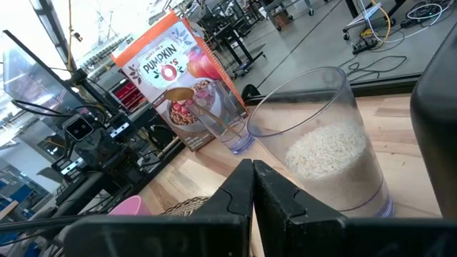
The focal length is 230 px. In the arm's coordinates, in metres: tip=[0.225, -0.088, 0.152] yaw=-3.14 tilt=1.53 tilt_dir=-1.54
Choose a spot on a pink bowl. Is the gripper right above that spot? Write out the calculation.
Pink bowl: at (132, 207)
Going straight down, the gripper lands: below the image
Gap right in the image ≈ -0.323 m
Gap up in the image ≈ 0.263 m
Image right, in the arm's axes = (cos(yaw), sin(yaw)) = (cos(-3.14), sin(-3.14)) = (-1.000, -0.002)
Image up, in the arm's axes = (-sin(yaw), cos(yaw)) = (0.002, -1.000)
Move = gap right · image right + gap up · image up = -0.323 · (-1.000, -0.002) + 0.263 · (0.002, -1.000) = (0.324, -0.262) m
Target = tip + move = (0.225, -0.088) + (0.324, -0.262) = (0.549, -0.350) m
Distance to move = √(0.324² + (-0.262)²) = 0.417 m
Lined up (within 0.02 m)? 0.417 ≥ 0.02, so no
